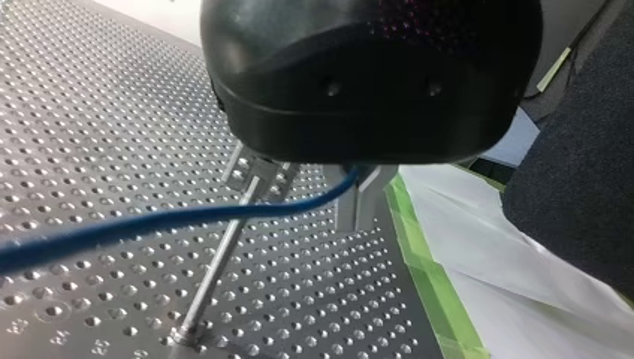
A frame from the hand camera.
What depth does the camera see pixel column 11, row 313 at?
22.7 centimetres
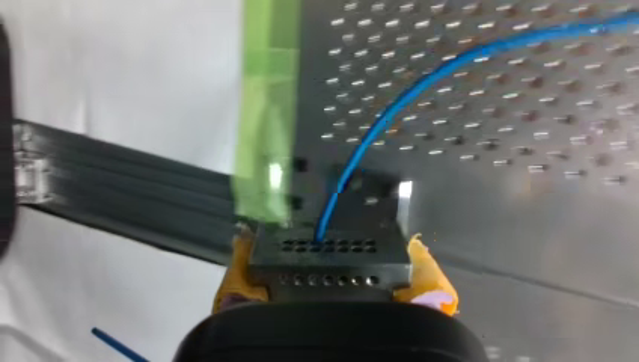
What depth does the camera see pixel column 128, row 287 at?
45.2 centimetres
